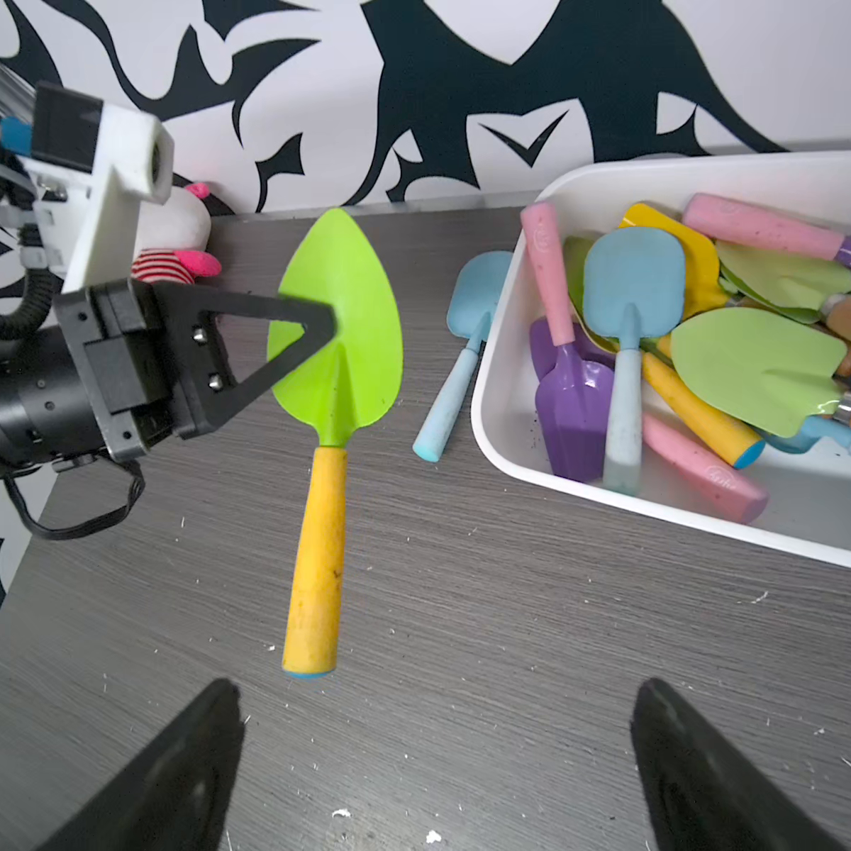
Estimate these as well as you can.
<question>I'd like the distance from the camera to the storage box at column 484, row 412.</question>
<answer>13.7 inches</answer>
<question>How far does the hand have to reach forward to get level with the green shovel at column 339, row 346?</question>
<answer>6.8 inches</answer>
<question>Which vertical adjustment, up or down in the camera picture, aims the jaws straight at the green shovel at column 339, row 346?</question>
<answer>up</answer>
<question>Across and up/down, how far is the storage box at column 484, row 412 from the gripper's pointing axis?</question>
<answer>1.0 inches to the right and 2.3 inches down</answer>
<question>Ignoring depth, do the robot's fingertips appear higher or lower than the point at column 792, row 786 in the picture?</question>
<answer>higher</answer>
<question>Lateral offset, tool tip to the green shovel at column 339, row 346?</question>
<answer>2.2 inches to the left</answer>
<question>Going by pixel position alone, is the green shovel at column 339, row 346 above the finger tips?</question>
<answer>yes</answer>
